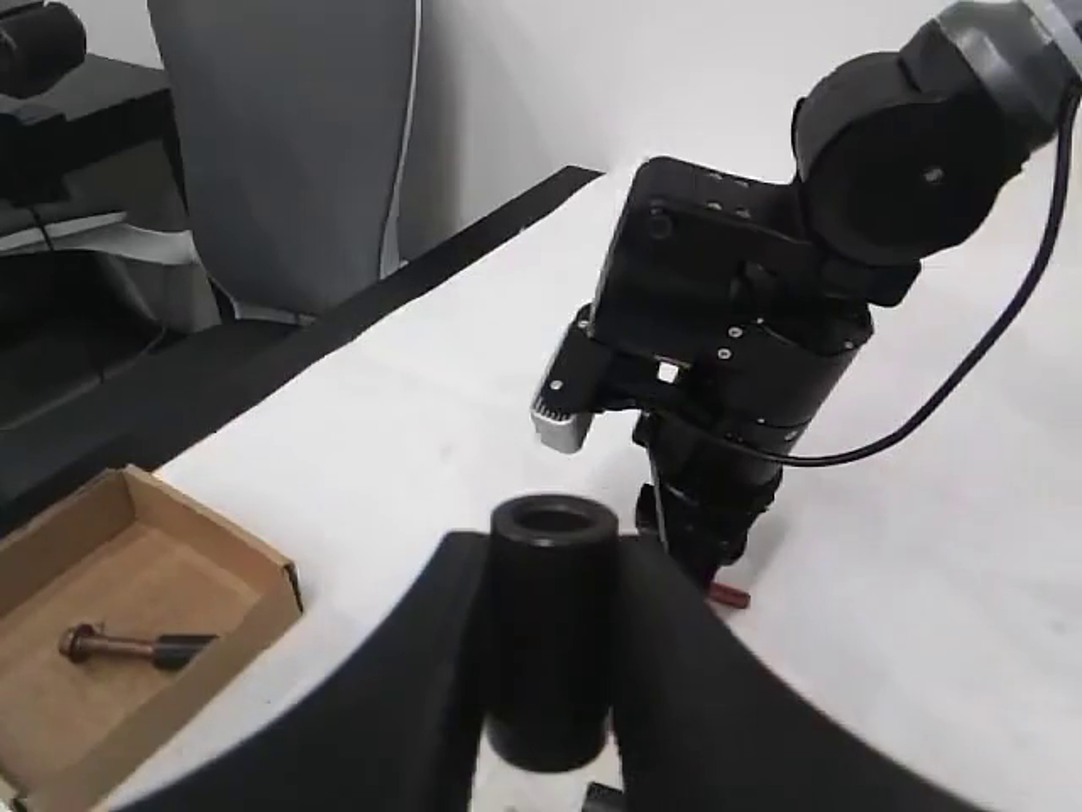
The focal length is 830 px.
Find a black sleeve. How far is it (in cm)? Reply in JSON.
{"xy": [550, 630], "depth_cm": 10.7}
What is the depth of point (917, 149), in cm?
26.3
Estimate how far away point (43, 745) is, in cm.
40.7
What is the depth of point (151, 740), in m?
0.395
